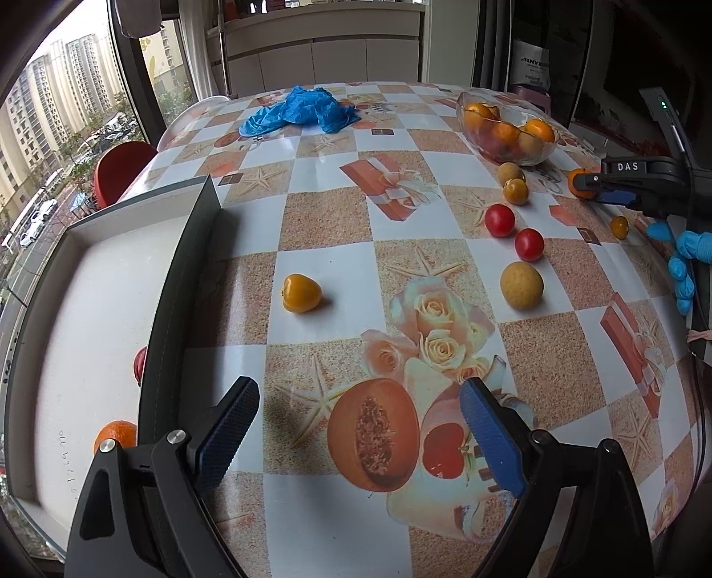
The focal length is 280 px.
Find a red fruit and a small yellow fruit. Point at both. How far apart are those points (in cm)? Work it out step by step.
Red fruit: pixel (527, 241), depth ~ 15.2 cm
Small yellow fruit: pixel (300, 291), depth ~ 13.8 cm
Difference across the image ~ 14.5 cm
Depth difference = 15.2 - 13.8 = 1.4 cm
Distance = sqrt(difference across the image**2 + depth difference**2) = sqrt(14.5**2 + 1.4**2) = 14.6 cm
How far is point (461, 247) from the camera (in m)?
0.172
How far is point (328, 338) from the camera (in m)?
0.140
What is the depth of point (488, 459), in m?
0.075
